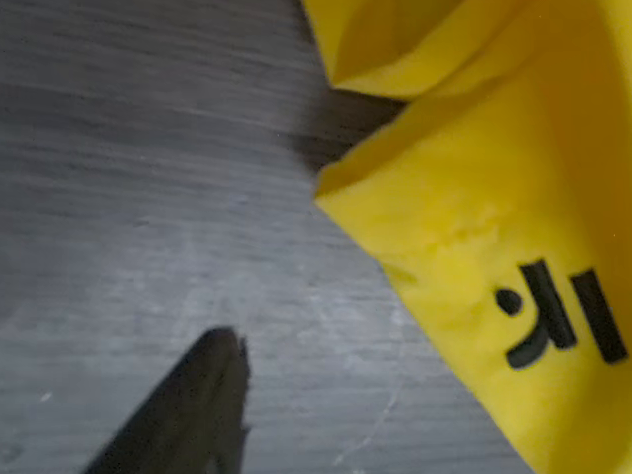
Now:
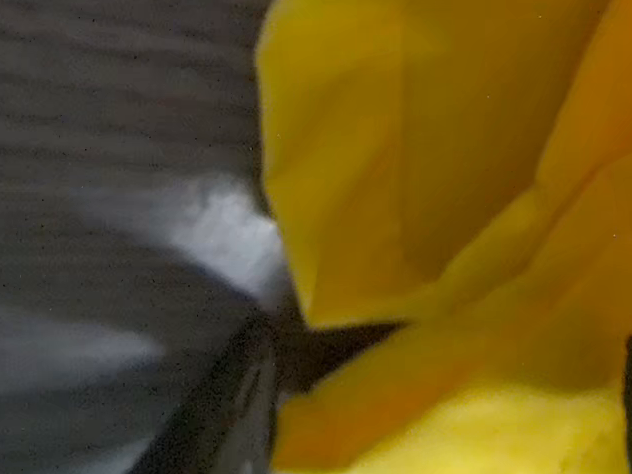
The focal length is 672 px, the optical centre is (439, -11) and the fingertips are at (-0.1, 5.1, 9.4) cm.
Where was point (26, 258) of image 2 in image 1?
[168, 37]
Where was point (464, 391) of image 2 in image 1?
[436, 134]
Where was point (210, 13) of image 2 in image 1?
out of view
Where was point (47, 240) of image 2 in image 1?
[180, 28]
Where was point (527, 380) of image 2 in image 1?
[482, 131]
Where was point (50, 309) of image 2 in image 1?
[180, 76]
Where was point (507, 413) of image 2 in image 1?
[470, 153]
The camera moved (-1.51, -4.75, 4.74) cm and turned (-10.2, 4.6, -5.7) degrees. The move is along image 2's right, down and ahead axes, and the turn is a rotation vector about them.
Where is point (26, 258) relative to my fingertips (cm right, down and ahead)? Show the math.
Same point in image 1: (168, 37)
Lens distortion: small
Corrected for the turn = (168, 37) rotated by (10.2, -4.6, 5.7) degrees = (103, -115)
Shift in y = -115 - 258 = -373 px
Pixels from centre = -115 - (-11) = -104 px
Depth = (focal length * move down - pixels from centre * move ahead) / shift = (672 * (-4.75) - (-104) * 4.74) / (-373) = (-3192 - (-492.96)) / (-373) = -2699.04 / (-373) = 7.2 cm
Right of the camera ~ -4.5 cm
Down from the camera ~ 2.7 cm
From the fingertips = (right, down, depth) - fingertips = (-4.5, 2.7, 7.2) - (-0.1, 5.1, 9.4) = (-4.4, -2.4, -2.2) cm
Would the fingertips close on that exact spot? no
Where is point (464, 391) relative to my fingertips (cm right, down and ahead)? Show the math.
Same point in image 1: (436, 134)
Lens distortion: small
Corrected for the turn = (436, 134) rotated by (10.2, -4.6, 5.7) degrees = (374, 9)
Shift in y = 9 - 391 = -382 px
Pixels from centre = 9 - (-11) = 20 px
Depth = (focal length * move down - pixels from centre * move ahead) / shift = (672 * (-4.75) - 20 * 4.74) / (-382) = (-3192 - 94.8) / (-382) = -3286.8 / (-382) = 8.6 cm
Right of the camera ~ 0.3 cm
Down from the camera ~ 4.8 cm
From the fingertips = (right, down, depth) - fingertips = (0.3, 4.8, 8.6) - (-0.1, 5.1, 9.4) = (0.4, -0.3, -0.8) cm
Would the fingertips close on that exact spot? yes
